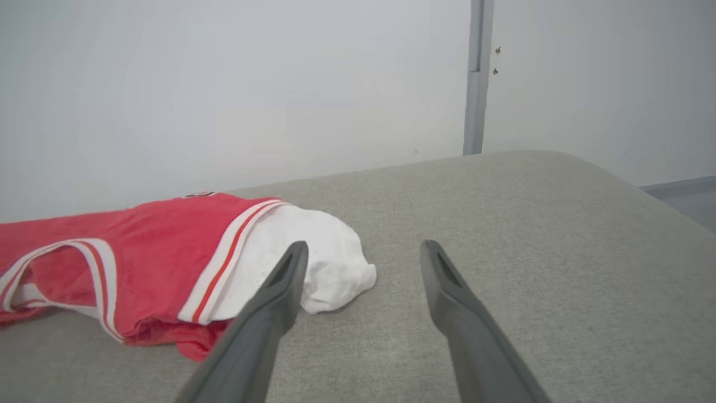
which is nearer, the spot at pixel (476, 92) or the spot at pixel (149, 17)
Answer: the spot at pixel (149, 17)
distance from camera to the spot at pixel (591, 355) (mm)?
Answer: 159 mm
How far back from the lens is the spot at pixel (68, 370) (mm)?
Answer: 197 mm
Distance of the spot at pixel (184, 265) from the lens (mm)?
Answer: 190 mm
